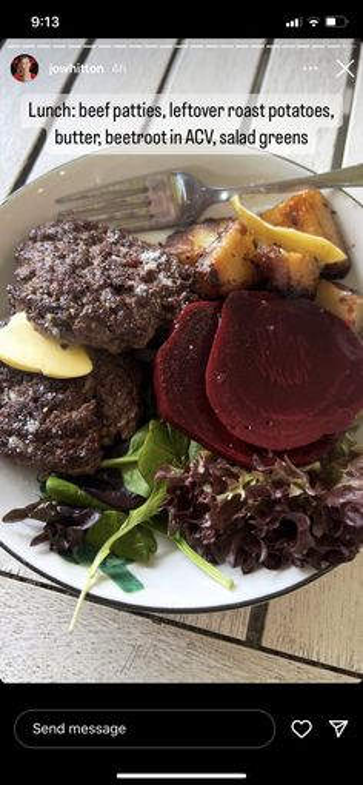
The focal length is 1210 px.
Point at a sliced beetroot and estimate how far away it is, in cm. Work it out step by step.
Pixel: (193, 390)
Edges: (169, 336), (251, 462)
Size in pixels = √((251 − 169)² + (462 − 336)²) = 150 px
True size ≈ 7.6 cm
Distance = focal length × true size ÷ size in pixels = 1210 × 7.6 ÷ 150 = 61.3 cm
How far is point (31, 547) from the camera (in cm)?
57.7
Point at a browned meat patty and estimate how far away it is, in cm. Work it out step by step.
Pixel: (97, 285)
Edges: (16, 271), (186, 300)
Size in pixels = √((186 − 16)² + (300 − 271)²) = 172 px
True size ≈ 8.8 cm
Distance = focal length × true size ÷ size in pixels = 1210 × 8.8 ÷ 172 = 61.9 cm
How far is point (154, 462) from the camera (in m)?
0.600
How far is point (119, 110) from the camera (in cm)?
75.7
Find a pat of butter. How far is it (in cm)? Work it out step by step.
Pixel: (288, 237)
Edges: (234, 208), (342, 260)
Size in pixels = √((342 − 234)² + (260 − 208)²) = 120 px
True size ≈ 6.4 cm
Distance = focal length × true size ÷ size in pixels = 1210 × 6.4 ÷ 120 = 64.5 cm
